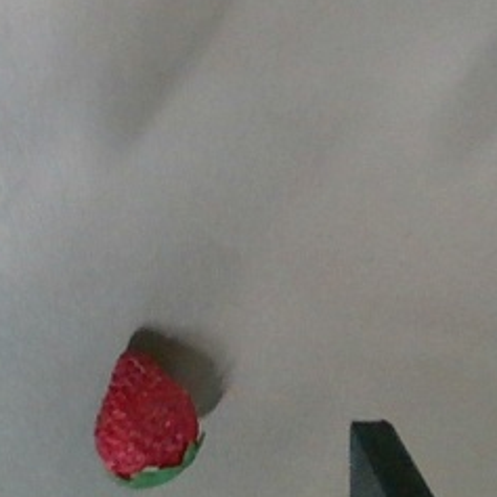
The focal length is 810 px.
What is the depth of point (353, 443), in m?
0.148
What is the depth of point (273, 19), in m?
0.209
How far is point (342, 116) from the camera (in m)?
0.217
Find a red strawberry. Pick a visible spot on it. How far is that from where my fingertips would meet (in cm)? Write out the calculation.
Where the fingertips would meet: at (113, 433), depth ≈ 16.4 cm
Red strawberry: at (149, 437), depth ≈ 21.9 cm
Ahead = object depth − fingertip depth = 21.9 − 16.4 = 5.5 cm
Right of the fingertips ≈ 0.6 cm
Down from the fingertips ≈ 2.1 cm
Total distance = √(ahead² + right² + down²) = √(5.5² + 0.6² + 2.1²) = 5.9 cm
